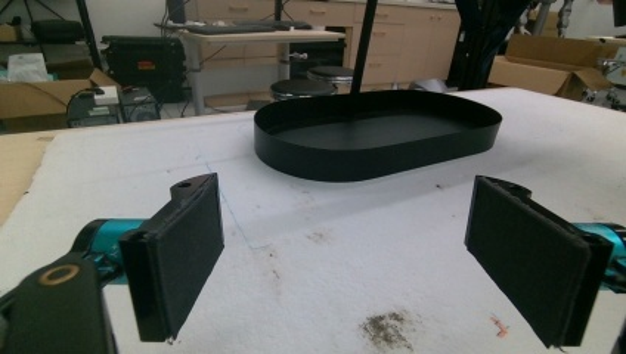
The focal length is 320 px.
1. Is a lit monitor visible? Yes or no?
No.
2. Give the pixel coordinates of the tray.
369,151
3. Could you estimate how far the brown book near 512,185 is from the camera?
This image doesn't seem to have a brown book in it.
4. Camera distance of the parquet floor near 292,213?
No parquet floor in view, so I can't say.
